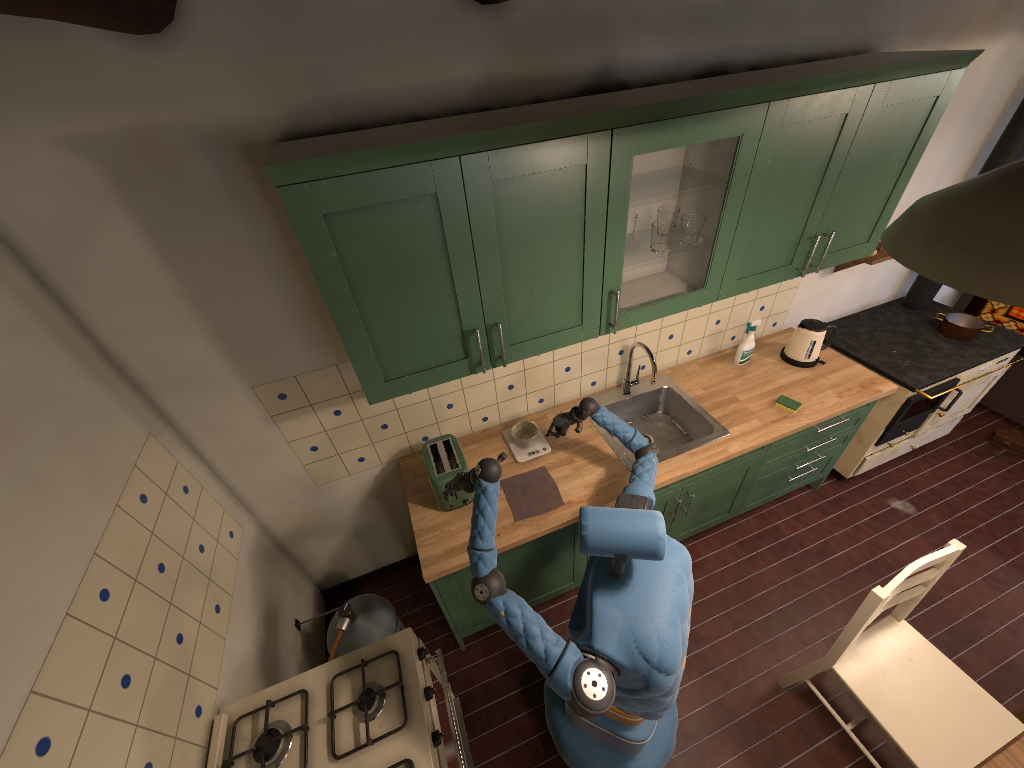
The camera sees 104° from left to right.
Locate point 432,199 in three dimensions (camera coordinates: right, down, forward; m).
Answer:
(-0.200, -0.463, 1.014)

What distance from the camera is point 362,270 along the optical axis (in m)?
1.054

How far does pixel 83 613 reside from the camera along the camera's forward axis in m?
0.924

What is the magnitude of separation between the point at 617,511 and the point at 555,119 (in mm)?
963

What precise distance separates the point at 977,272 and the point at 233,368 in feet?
5.902

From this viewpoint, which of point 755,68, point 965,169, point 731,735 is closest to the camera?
point 755,68

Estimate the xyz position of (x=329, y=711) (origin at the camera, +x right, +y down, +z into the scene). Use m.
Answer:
(-0.548, 0.983, 1.212)

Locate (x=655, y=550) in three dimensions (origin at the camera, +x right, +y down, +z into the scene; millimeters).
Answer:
(332, 385, 934)

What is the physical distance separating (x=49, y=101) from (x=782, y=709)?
10.484 ft

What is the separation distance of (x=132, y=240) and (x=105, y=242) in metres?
0.060

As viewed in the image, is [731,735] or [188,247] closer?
[188,247]

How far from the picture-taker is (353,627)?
1740 mm

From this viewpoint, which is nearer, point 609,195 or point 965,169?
point 609,195

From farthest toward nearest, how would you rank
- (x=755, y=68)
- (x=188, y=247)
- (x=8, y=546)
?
(x=755, y=68) > (x=188, y=247) > (x=8, y=546)

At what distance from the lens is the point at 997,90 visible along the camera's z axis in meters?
1.922

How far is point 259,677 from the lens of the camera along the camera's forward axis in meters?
1.505

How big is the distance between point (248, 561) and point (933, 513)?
369.7cm

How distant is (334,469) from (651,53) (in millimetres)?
1985

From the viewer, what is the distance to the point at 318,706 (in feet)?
4.015

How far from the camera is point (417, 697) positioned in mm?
1219

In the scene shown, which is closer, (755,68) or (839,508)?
(755,68)

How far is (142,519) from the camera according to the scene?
1.182 metres

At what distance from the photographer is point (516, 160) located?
1023 mm
